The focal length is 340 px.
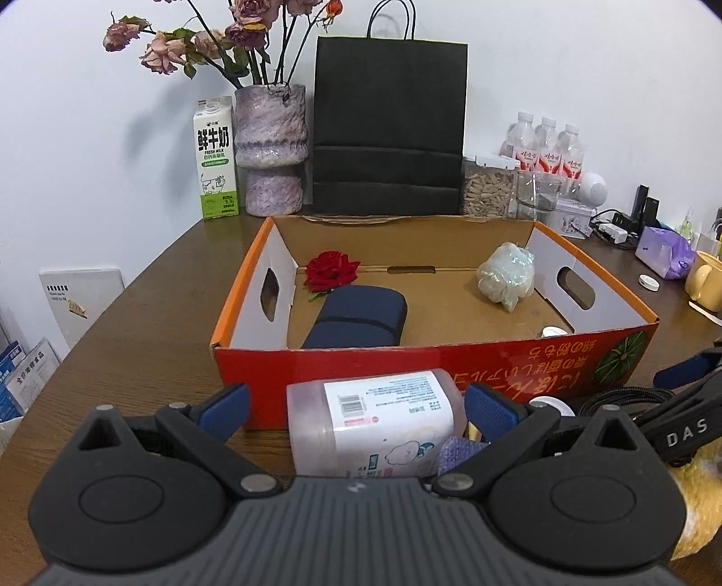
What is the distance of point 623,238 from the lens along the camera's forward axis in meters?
0.57

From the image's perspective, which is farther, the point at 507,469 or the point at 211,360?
the point at 211,360

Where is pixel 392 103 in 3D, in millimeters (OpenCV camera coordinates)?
(57, -329, 486)

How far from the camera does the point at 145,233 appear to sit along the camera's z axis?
716 millimetres

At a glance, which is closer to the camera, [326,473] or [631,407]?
[326,473]

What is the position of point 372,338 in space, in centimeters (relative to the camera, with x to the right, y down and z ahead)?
(1.0, 2.7, 24.2)

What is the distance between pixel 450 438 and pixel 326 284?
0.742 feet

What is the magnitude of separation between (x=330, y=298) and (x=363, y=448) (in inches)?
6.85

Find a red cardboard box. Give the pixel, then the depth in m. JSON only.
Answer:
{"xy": [451, 360], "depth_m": 0.179}

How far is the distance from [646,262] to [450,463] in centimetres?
64.7

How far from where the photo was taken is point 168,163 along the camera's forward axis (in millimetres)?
629

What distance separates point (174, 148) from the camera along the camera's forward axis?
61.3 cm

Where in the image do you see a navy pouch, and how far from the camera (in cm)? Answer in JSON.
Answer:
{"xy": [356, 315], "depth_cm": 26.7}

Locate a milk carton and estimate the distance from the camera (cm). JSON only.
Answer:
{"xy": [216, 164], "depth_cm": 54.8}

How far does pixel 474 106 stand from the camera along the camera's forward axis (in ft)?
1.88

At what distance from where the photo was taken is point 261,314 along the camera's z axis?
0.793ft

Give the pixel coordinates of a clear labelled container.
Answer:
(373, 425)

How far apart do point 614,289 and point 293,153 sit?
0.51 metres

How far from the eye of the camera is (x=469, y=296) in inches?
13.99

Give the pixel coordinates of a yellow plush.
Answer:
(697,492)

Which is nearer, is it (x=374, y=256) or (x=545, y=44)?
(x=374, y=256)

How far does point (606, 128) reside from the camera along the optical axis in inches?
21.99
